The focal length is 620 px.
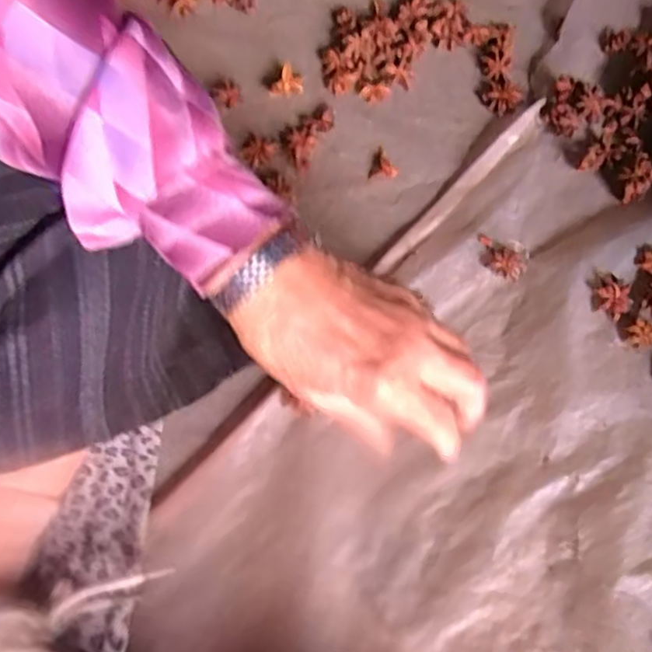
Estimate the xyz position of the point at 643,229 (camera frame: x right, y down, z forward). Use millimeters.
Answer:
(230, -69, 414)

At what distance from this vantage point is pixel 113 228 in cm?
31.3

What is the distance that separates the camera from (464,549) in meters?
0.363

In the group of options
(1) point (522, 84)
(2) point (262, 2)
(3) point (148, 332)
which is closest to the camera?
(3) point (148, 332)

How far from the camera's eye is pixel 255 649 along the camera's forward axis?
1.227ft

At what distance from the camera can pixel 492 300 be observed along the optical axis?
0.427 meters

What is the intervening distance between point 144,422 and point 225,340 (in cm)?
7.3

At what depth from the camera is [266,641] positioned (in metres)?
0.373

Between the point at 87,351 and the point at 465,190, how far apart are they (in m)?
0.282

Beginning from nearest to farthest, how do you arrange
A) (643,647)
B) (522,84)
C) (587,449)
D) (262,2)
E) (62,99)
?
(62,99), (643,647), (587,449), (522,84), (262,2)

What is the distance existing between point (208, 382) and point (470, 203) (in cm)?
22.9

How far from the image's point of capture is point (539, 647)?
33.5 cm

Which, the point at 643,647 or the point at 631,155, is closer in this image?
the point at 643,647

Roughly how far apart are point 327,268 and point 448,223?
18.2cm

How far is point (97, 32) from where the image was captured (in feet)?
0.960

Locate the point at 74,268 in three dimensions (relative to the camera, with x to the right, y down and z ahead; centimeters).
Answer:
(-13.4, -3.1, 37.4)

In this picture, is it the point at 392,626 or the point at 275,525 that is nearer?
the point at 392,626

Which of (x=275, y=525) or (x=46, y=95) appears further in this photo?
(x=275, y=525)

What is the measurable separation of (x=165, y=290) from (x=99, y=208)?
0.137 metres

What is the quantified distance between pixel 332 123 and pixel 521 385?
265 millimetres

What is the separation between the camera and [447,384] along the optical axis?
1.027ft

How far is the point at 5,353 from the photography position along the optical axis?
373 millimetres

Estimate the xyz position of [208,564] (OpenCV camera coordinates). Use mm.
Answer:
(-66, 143, 385)
